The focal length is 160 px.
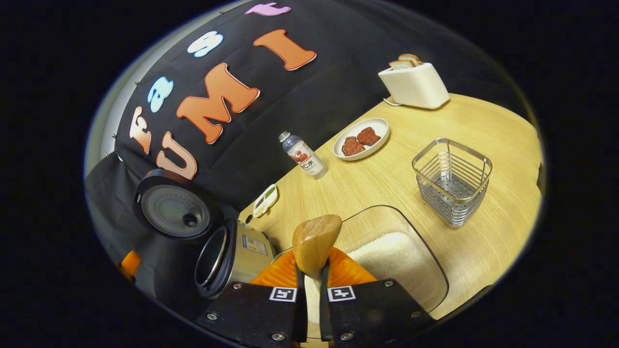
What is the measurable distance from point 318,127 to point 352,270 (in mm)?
653

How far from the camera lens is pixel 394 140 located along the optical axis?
14.17 inches

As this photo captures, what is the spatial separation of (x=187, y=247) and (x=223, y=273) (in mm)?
283

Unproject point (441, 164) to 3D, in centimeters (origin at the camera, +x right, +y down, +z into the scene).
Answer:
(21.8, -2.3, 18.7)

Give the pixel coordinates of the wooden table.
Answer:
(483,125)

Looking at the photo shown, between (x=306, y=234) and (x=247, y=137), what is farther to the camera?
(x=247, y=137)

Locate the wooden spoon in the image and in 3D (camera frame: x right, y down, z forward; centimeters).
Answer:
(315, 244), at (0.4, 4.8, 9.0)

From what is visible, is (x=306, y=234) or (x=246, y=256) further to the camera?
(x=246, y=256)

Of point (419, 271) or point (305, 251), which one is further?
point (419, 271)

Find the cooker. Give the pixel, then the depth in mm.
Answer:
(227,256), 203 mm

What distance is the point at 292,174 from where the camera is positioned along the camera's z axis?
0.670 metres

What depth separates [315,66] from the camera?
0.492 m

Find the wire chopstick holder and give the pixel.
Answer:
[452,181]

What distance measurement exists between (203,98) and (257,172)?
505 mm

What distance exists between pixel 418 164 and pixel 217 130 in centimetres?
75.9

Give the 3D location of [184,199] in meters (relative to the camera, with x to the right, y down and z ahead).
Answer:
(-0.295, 0.060, 0.275)

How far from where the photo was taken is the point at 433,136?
0.267 meters

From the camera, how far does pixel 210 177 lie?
2.360 feet

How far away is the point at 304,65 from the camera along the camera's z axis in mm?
485

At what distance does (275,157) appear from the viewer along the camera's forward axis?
71.9cm

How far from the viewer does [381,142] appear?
0.364 meters

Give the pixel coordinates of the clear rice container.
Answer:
(387, 256)

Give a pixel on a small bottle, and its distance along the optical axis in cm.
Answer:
(303,155), 44.5 cm
